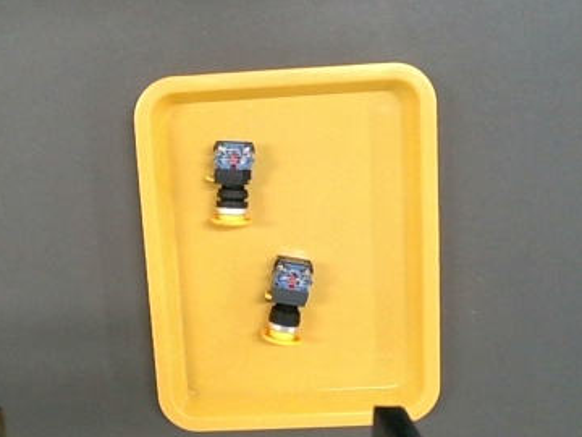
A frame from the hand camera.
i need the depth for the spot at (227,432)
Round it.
approx. 63 centimeters
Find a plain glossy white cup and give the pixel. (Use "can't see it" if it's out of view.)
can't see it
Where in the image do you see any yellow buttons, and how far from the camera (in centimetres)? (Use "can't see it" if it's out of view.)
(233,178), 55 centimeters
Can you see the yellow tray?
yes
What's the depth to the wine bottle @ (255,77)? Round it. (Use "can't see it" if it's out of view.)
can't see it
